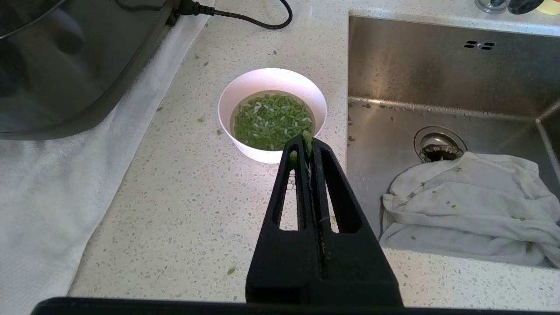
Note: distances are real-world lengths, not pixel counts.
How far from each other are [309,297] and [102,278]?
0.989ft

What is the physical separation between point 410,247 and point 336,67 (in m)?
0.32

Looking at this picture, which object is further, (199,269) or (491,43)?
(491,43)

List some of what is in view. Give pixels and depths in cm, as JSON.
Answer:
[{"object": "white towel", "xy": [44, 197], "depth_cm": 31.3}, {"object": "bowl", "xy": [271, 76], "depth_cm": 31.6}, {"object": "crumpled white cloth", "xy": [463, 205], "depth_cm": 49.0}]

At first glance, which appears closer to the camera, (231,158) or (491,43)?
(231,158)

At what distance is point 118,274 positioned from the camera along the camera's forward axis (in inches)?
11.11

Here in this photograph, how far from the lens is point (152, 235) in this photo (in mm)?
301

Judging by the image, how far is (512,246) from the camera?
482 millimetres

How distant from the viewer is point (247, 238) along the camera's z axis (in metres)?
0.30

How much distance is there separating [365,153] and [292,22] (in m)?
0.28

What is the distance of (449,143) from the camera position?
57.4 cm

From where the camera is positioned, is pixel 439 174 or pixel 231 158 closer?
pixel 231 158

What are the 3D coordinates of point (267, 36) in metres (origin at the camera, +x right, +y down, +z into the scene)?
(-0.023, -0.187, 0.430)

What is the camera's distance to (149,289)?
276mm

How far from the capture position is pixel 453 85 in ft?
1.82

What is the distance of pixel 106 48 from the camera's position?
25.7 centimetres

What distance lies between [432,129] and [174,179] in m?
0.52

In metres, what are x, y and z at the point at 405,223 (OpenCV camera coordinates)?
(0.220, 0.117, 0.497)
